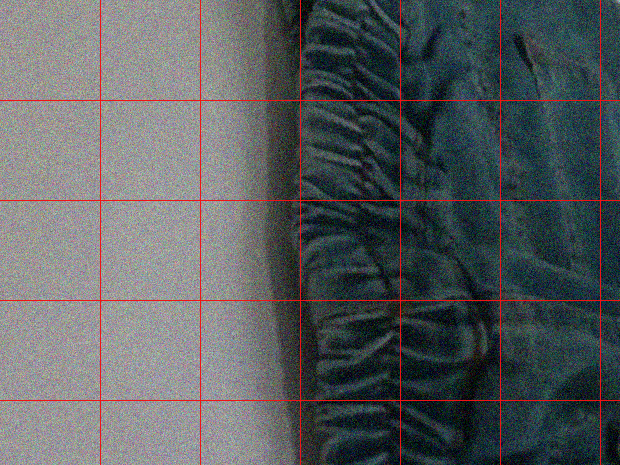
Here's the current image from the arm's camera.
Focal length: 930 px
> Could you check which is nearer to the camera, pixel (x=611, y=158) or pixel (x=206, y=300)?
pixel (x=206, y=300)
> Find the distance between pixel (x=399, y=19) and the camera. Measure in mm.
~303 mm
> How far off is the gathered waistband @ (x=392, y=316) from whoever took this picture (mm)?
~241 mm
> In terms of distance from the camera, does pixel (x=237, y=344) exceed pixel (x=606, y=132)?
no
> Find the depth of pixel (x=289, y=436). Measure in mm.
~236 mm
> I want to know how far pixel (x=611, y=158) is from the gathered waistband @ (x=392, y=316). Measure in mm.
~198 mm
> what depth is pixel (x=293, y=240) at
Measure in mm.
~251 mm
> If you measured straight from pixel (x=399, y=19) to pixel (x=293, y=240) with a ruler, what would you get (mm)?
~94 mm
